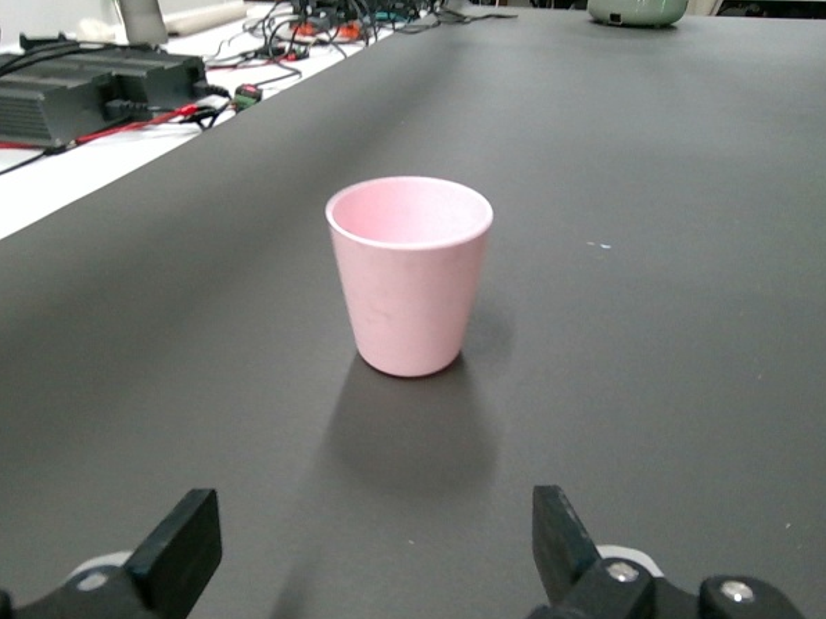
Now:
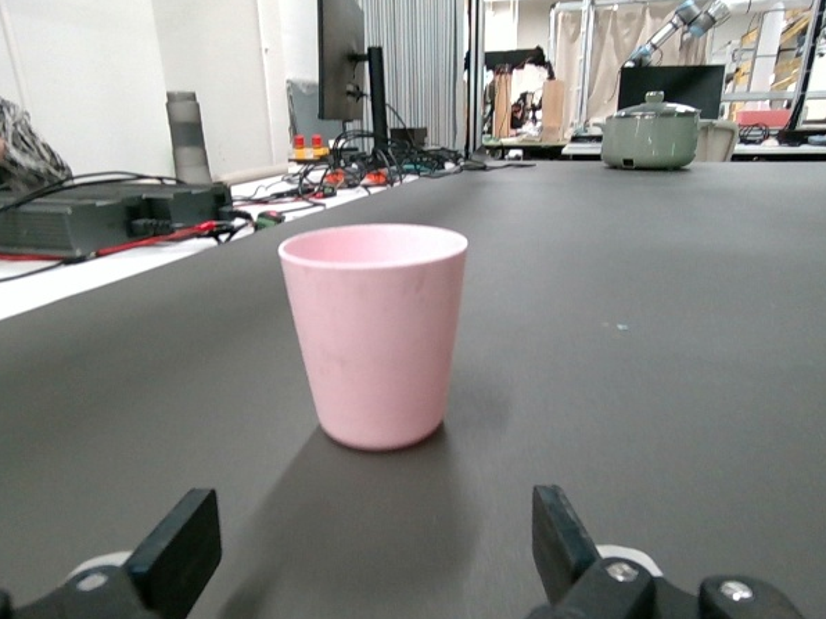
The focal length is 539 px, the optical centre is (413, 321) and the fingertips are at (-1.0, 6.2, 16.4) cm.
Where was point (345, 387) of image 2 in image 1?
[389, 333]
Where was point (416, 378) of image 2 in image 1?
[446, 326]
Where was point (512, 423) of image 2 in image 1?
[515, 350]
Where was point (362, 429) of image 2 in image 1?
[400, 363]
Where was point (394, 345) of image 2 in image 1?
[432, 304]
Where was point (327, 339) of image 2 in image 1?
[375, 299]
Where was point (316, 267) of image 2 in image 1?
[370, 245]
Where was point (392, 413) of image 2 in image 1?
[426, 351]
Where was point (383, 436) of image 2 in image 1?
[416, 368]
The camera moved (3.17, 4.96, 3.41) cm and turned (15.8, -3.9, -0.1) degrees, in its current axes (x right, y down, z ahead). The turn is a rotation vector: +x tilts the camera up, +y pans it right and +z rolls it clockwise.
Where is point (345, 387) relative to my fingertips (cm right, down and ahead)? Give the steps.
Match in image 1: (389, 333)
Lens distortion: small
Without the rotation = (389, 333) rotated by (-15.8, 3.9, 0.1) degrees = (426, 487)
Parallax in y = 487 - 387 = 100 px
Pixels from centre = 487 - 321 = 166 px
Depth = (focal length × move down - pixels from centre × move ahead) / parallax = (539 × 4.96 - 166 × 3.41) / 100 = (2673.44 - 566.06) / 100 = 2107.38 / 100 = 21.1 cm
Right of the camera = (x - centre x) × depth / focal length = (345 - 413) × 21.1 / 539 = -2.7 cm
Down from the camera = (y - centre y) × depth / focal length = (387 - 321) × 21.1 / 539 = 2.6 cm
Offset = (right, down, depth) - fingertips = (-2.7, 2.6, 21.1) - (-1.0, 6.2, 16.4) = (-1.7, -3.6, 4.7) cm
If I closed now, would that point be between the fingertips? no
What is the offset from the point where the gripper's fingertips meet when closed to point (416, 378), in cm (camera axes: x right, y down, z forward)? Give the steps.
Match in image 1: (446, 326)
Lens distortion: small
Without the rotation = (446, 326) rotated by (-15.8, 3.9, 0.1) degrees = (485, 480)
Parallax in y = 480 - 378 = 102 px
Pixels from centre = 480 - 321 = 159 px
Depth = (focal length × move down - pixels from centre × move ahead) / parallax = (539 × 4.96 - 159 × 3.41) / 102 = (2673.44 - 542.19) / 102 = 2131.25 / 102 = 20.9 cm
Right of the camera = (x - centre x) × depth / focal length = (416 - 413) × 20.9 / 539 = 0.1 cm
Down from the camera = (y - centre y) × depth / focal length = (378 - 321) × 20.9 / 539 = 2.2 cm
Offset = (right, down, depth) - fingertips = (0.1, 2.2, 20.9) - (-1.0, 6.2, 16.4) = (1.1, -4.0, 4.5) cm
If I closed now, would that point be between the fingertips? no
